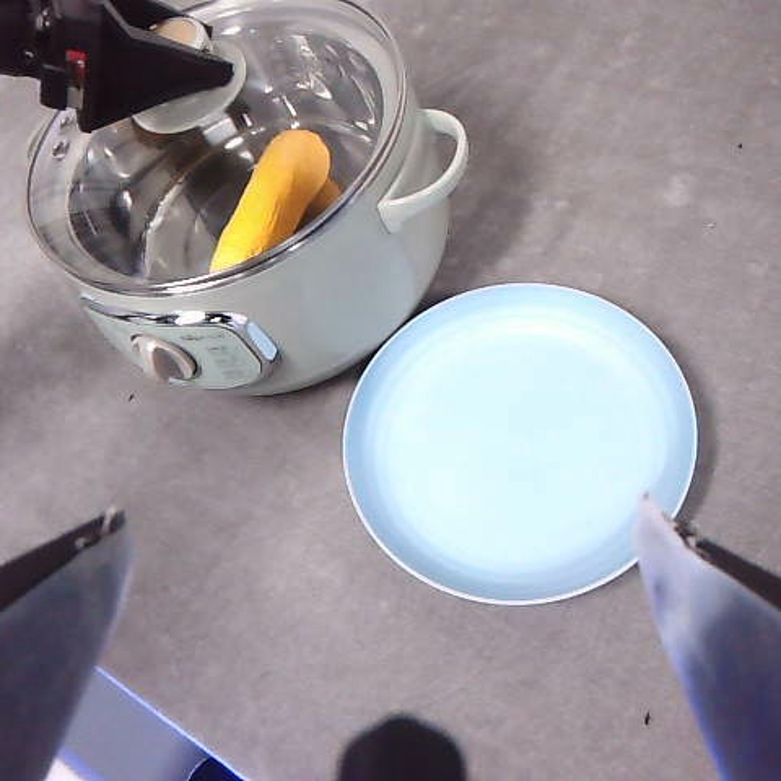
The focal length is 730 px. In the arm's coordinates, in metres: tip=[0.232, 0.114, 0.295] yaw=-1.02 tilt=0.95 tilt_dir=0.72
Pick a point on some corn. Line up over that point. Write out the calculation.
Corn: pixel (275, 199)
Spot straight below the gripper: (506, 735)
Gap right in the picture ≈ -0.112 m
Gap up in the picture ≈ 0.288 m
Picture right, in the arm's axes = (cos(yaw), sin(yaw)) = (cos(-1.02), sin(-1.02)) = (0.523, -0.852)
Picture up, in the arm's axes = (-sin(yaw), cos(yaw)) = (0.852, 0.523)
Move = gap right × picture right + gap up × picture up = -0.112 × (0.523, -0.852) + 0.288 × (0.852, 0.523) = (0.187, 0.246) m
Goal = tip + move = (0.232, 0.114) + (0.187, 0.246) = (0.419, 0.360) m
Distance to move = √(0.187² + 0.246²) = 0.309 m
Lined up to begin with (within 0.02 m)? 0.309 ≥ 0.02, so no
